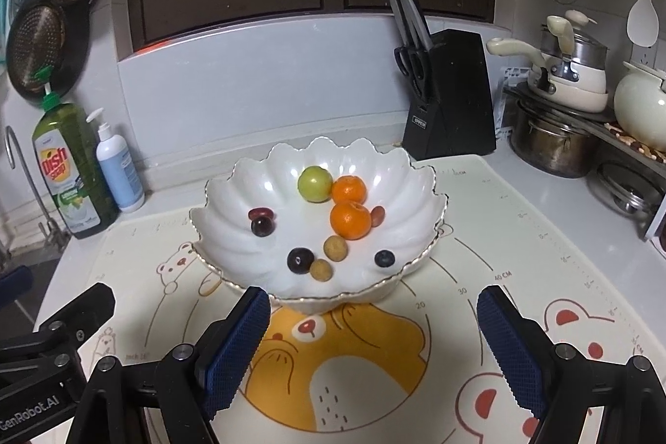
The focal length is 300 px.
Q: Sweeping the green fruit near 315,181 closer to the knife block near 448,124: fingers go on which side of the green fruit near 315,181, right or left, in the camera view?
A: Left.
Q: If the green fruit near 315,181 drifted to the right in the image and the knife block near 448,124 didn't move, would the two get closer horizontally?
A: Yes.
